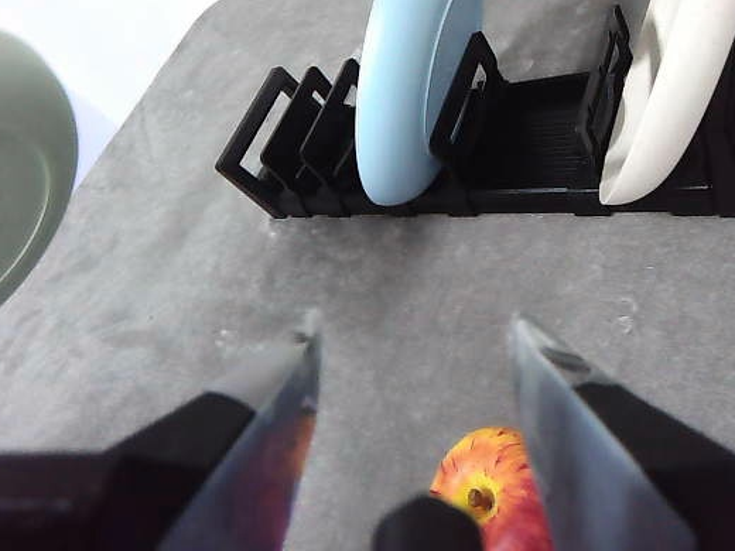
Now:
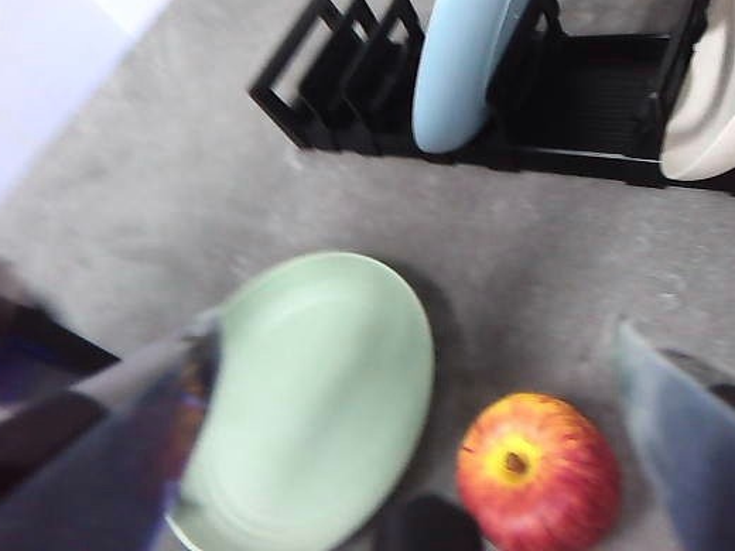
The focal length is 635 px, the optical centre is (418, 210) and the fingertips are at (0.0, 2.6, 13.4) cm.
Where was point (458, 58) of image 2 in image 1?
[391, 114]
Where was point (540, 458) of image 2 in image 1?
[500, 491]
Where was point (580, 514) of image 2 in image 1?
[541, 542]
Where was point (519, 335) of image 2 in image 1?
[488, 375]
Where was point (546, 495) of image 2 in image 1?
[508, 527]
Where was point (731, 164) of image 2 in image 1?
[649, 183]
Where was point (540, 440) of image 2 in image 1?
[499, 473]
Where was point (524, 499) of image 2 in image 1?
[490, 534]
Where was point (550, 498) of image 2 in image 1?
[512, 530]
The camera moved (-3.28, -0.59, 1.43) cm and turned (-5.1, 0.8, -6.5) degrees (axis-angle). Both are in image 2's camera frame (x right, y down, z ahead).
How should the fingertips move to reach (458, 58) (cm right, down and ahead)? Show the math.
Same point in image 1: (391, 114)
Lens distortion: small
Corrected for the turn = (391, 114) rotated by (5.1, -0.8, 6.5) degrees = (396, 52)
Shift in x = 396 - 458 = -62 px
Pixels from centre = 396 - 418 = -22 px
Depth = (focal length · move right - pixels from centre · move ahead) / shift = (635 · (-3.28) - (-22) · 1.43) / (-62) = (-2082.8 - (-31.46)) / (-62) = -2051.34 / (-62) = 33.1 cm
Right of the camera = (x - centre x) · depth / focal length = (458 - 418) · 33.1 / 635 = 2.1 cm
Down from the camera = (y - centre y) · depth / focal length = (58 - 210) · 33.1 / 635 = -7.9 cm
From the fingertips = (right, down, depth) - fingertips = (2.1, -7.9, 33.1) - (0.0, 2.6, 13.4) = (2.1, -10.5, 19.7) cm
Would closing now pinch that exact spot? no
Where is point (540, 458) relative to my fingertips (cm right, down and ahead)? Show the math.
Same point in image 1: (500, 491)
Lens distortion: small
Corrected for the turn = (500, 491) rotated by (5.1, -0.8, 6.5) degrees = (460, 432)
Shift in x = 460 - 540 = -80 px
Pixels from centre = 460 - 418 = 42 px
Depth = (focal length · move right - pixels from centre · move ahead) / shift = (635 · (-3.28) - 42 · 1.43) / (-80) = (-2082.8 - 60.06) / (-80) = -2142.86 / (-80) = 26.8 cm
Right of the camera = (x - centre x) · depth / focal length = (540 - 418) · 26.8 / 635 = 5.1 cm
Down from the camera = (y - centre y) · depth / focal length = (458 - 210) · 26.8 / 635 = 10.5 cm
From the fingertips = (right, down, depth) - fingertips = (5.1, 10.5, 26.8) - (0.0, 2.6, 13.4) = (5.1, 7.9, 13.4) cm
Would closing now pinch that exact spot? no
